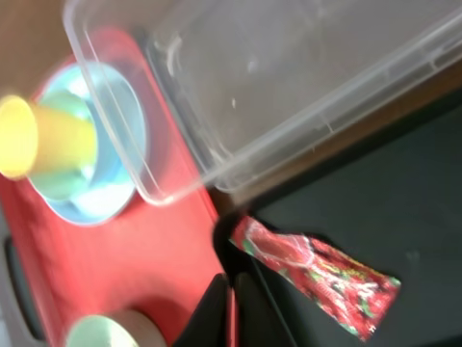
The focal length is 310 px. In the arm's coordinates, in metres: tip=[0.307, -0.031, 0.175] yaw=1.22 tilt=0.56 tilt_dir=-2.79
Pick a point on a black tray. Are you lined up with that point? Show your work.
Black tray: pixel (423, 200)
Going straight down, the gripper lands at: (315, 211)
Offset right in the picture ~ 0.081 m
Offset up in the picture ~ 0.012 m
Picture right, in the arm's axes = (cos(yaw), sin(yaw)) = (cos(1.22), sin(1.22)) = (0.344, 0.939)
Picture up, in the arm's axes = (-sin(yaw), cos(yaw)) = (-0.939, 0.344)
Move = offset right * picture right + offset up * picture up = 0.081 * (0.344, 0.939) + 0.012 * (-0.939, 0.344) = (0.017, 0.080) m
New position = tip + move = (0.307, -0.031) + (0.017, 0.080) = (0.324, 0.049) m
Distance to move = sqrt(0.017**2 + 0.080**2) = 0.082 m
Lined up (within 0.02 m)? 0.082 >= 0.02, so no
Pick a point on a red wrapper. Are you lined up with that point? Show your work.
Red wrapper: pixel (353, 292)
Going straight down, the gripper lands at: (315, 211)
Offset right in the picture ~ 0.032 m
Offset up in the picture ~ -0.064 m
Picture right, in the arm's axes = (cos(yaw), sin(yaw)) = (cos(1.22), sin(1.22)) = (0.344, 0.939)
Picture up, in the arm's axes = (-sin(yaw), cos(yaw)) = (-0.939, 0.344)
Move = offset right * picture right + offset up * picture up = 0.032 * (0.344, 0.939) + (-0.064) * (-0.939, 0.344) = (0.071, 0.008) m
New position = tip + move = (0.307, -0.031) + (0.071, 0.008) = (0.378, -0.023) m
Distance to move = sqrt(0.071**2 + 0.008**2) = 0.071 m
Lined up (within 0.02 m)? 0.071 >= 0.02, so no
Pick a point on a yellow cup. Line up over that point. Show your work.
Yellow cup: pixel (40, 141)
Going straight down, the gripper lands at: (315, 211)
Offset right in the picture ~ -0.230 m
Offset up in the picture ~ 0.061 m
Picture right, in the arm's axes = (cos(yaw), sin(yaw)) = (cos(1.22), sin(1.22)) = (0.344, 0.939)
Picture up, in the arm's axes = (-sin(yaw), cos(yaw)) = (-0.939, 0.344)
Move = offset right * picture right + offset up * picture up = -0.230 * (0.344, 0.939) + 0.061 * (-0.939, 0.344) = (-0.136, -0.195) m
New position = tip + move = (0.307, -0.031) + (-0.136, -0.195) = (0.171, -0.226) m
Distance to move = sqrt((-0.136)**2 + (-0.195)**2) = 0.238 m
Lined up to begin with (within 0.02 m)? 0.238 >= 0.02, so no
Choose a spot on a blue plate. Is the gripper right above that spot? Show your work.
Blue plate: pixel (101, 201)
Going straight down, the gripper lands at: (315, 211)
Offset right in the picture ~ -0.241 m
Offset up in the picture ~ -0.002 m
Picture right, in the arm's axes = (cos(yaw), sin(yaw)) = (cos(1.22), sin(1.22)) = (0.344, 0.939)
Picture up, in the arm's axes = (-sin(yaw), cos(yaw)) = (-0.939, 0.344)
Move = offset right * picture right + offset up * picture up = -0.241 * (0.344, 0.939) + (-0.002) * (-0.939, 0.344) = (-0.081, -0.227) m
New position = tip + move = (0.307, -0.031) + (-0.081, -0.227) = (0.226, -0.258) m
Distance to move = sqrt((-0.081)**2 + (-0.227)**2) = 0.241 m
Lined up (within 0.02 m)? 0.241 >= 0.02, so no
